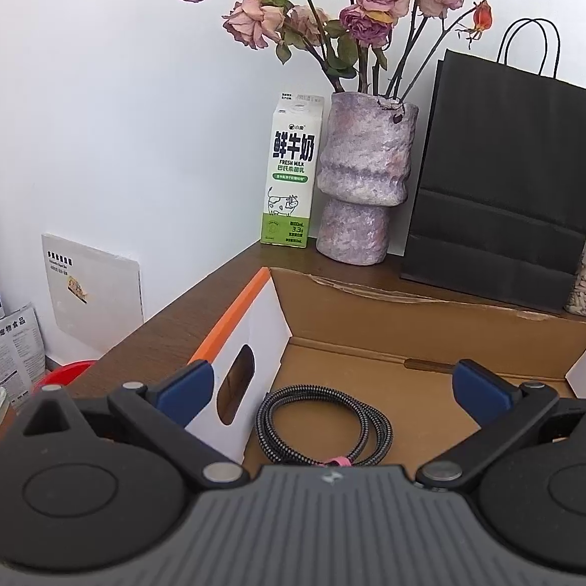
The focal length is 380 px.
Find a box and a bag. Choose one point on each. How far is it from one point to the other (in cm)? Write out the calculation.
Box: at (299, 116), depth ≈ 50.9 cm
Bag: at (516, 143), depth ≈ 43.9 cm
Offset across the image ≈ 29.8 cm
Depth offset = 50.9 - 43.9 = 7.0 cm
Straight-line distance = √(offset across the image² + depth offset²) = √(29.8² + 7.0²) = 30.6 cm
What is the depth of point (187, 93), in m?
0.628
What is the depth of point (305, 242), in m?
0.580
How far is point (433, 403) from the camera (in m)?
0.289
